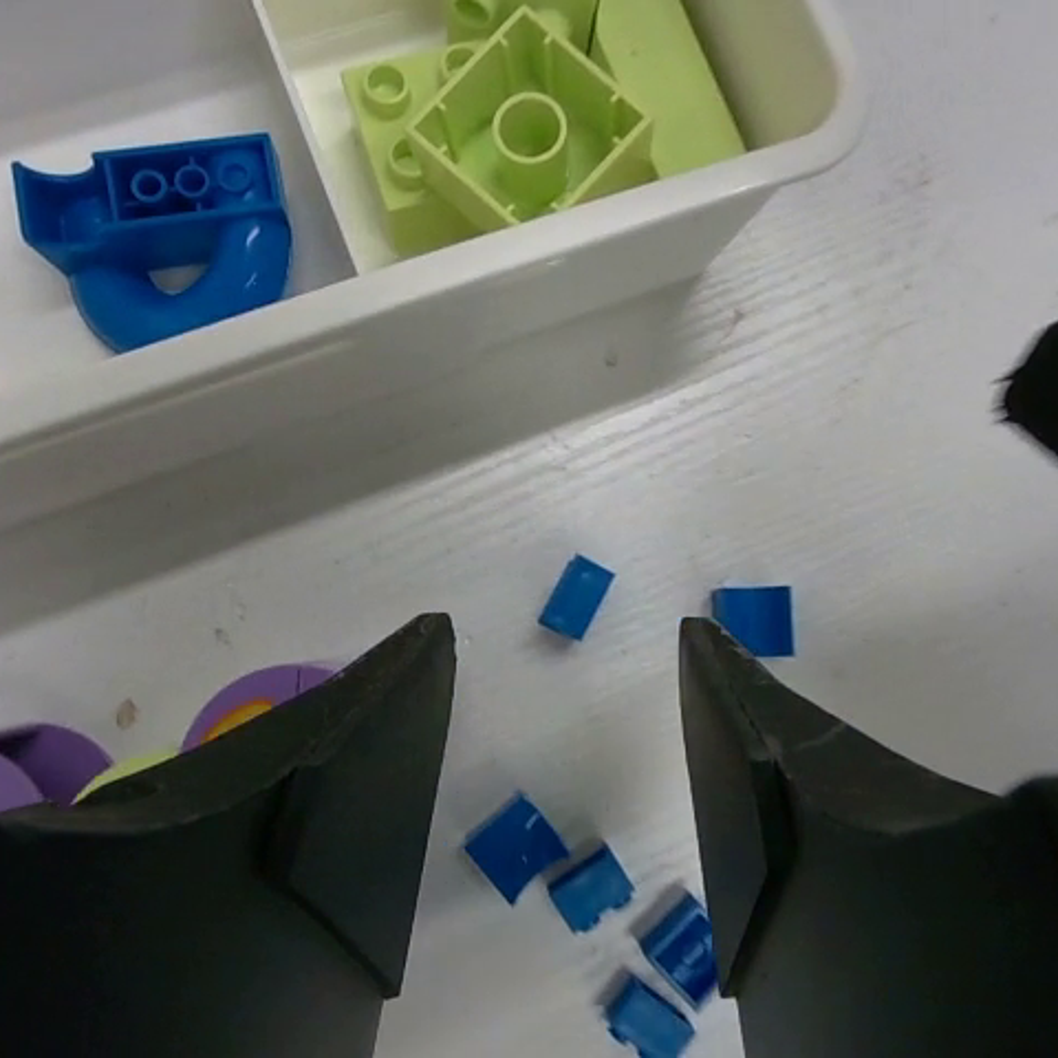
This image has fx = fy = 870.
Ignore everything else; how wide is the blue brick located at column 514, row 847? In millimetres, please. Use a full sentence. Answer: The true width of the blue brick located at column 514, row 847 is 16 mm.
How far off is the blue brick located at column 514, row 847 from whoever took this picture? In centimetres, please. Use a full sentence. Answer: From where the picture was taken, the blue brick located at column 514, row 847 is about 17.9 cm away.
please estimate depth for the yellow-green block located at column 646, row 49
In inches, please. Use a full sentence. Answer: The yellow-green block located at column 646, row 49 is at a depth of 6.6 in.
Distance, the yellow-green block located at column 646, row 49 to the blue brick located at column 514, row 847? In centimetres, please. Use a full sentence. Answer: The 3D distance between the yellow-green block located at column 646, row 49 and the blue brick located at column 514, row 847 comes to 16.3 cm.
